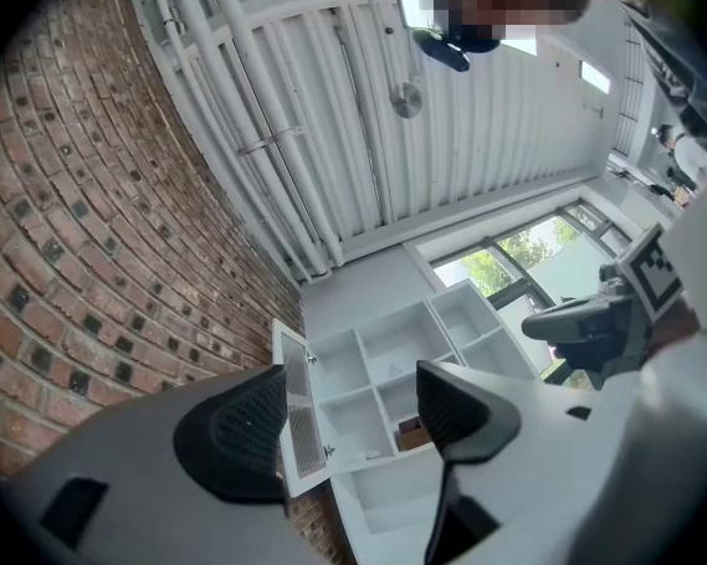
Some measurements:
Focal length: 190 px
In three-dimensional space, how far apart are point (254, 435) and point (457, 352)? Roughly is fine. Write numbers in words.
ninety centimetres

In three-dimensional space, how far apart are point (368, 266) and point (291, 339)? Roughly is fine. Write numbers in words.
one hundred three centimetres

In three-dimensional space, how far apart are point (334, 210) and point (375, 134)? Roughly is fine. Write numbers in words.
sixty-seven centimetres

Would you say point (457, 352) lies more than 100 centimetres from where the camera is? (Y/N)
N

